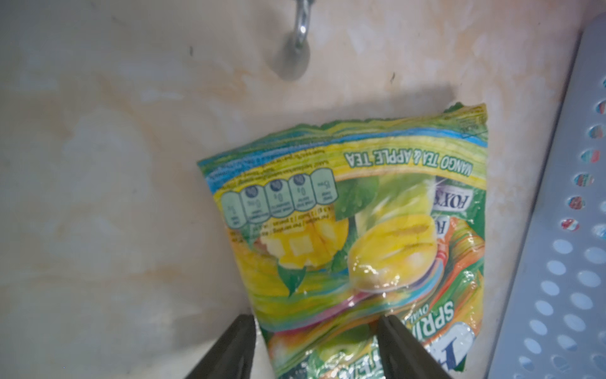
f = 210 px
viewer distance to point (103, 17): 61 millimetres
point (133, 221)/point (453, 135) closer to camera: point (133, 221)
point-to-point distance the green bag at (344, 249)–point (133, 221): 76 millimetres
straight-line distance point (449, 141) to point (103, 17): 127 millimetres
point (267, 163) camera range: 76 millimetres
viewer distance to the green bag at (344, 249): 84 millimetres
lens-to-point (243, 54) distance: 75 millimetres
